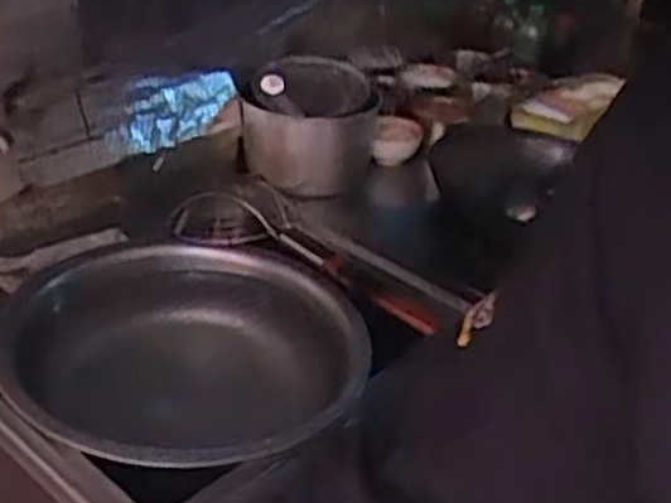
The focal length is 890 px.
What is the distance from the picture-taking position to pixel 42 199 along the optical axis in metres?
1.216

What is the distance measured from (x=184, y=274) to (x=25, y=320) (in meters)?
0.236

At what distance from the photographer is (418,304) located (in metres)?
1.221

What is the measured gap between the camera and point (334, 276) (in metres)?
1.231

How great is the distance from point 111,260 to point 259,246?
20.9 cm

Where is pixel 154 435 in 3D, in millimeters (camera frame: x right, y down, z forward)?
(-228, 233, 1111)

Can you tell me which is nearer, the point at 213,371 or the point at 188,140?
the point at 213,371

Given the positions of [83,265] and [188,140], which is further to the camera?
[188,140]

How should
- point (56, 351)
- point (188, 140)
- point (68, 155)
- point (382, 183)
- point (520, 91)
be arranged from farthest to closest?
point (520, 91)
point (382, 183)
point (188, 140)
point (68, 155)
point (56, 351)

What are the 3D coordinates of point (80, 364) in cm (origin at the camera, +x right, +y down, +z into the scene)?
(-32.8, 14.6, 112.6)

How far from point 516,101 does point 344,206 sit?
1.712 ft

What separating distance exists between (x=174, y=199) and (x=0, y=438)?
1.926 ft

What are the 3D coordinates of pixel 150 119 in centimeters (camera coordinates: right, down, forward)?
(-28.6, -20.5, 136.7)

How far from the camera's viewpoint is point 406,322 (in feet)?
3.980

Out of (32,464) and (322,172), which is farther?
(322,172)

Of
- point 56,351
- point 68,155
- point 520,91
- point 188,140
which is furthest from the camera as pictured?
point 520,91

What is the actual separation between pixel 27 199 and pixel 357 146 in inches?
22.96

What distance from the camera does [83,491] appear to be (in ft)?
2.782

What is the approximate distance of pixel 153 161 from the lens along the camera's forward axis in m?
1.363

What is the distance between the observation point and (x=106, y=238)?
1.254 metres

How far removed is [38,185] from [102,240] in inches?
4.60

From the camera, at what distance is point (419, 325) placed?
1.211 metres

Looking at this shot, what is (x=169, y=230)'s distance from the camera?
4.218 feet
